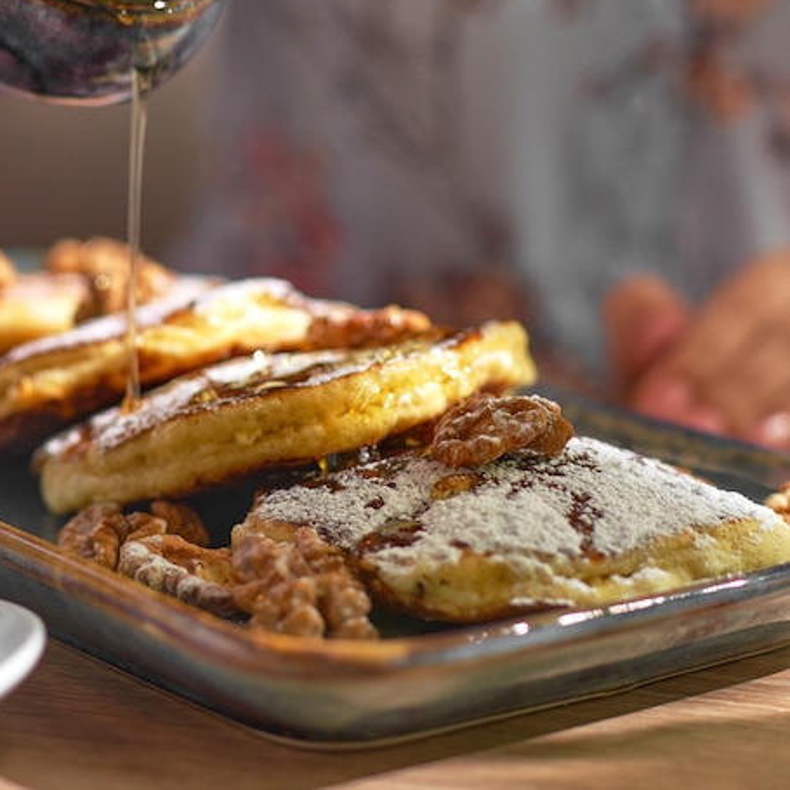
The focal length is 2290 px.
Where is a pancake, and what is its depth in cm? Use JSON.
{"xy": [275, 415], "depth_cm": 40.4}
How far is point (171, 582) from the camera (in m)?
0.372
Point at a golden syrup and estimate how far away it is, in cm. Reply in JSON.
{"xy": [136, 233], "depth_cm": 47.0}
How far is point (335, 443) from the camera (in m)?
0.403
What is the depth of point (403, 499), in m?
0.382
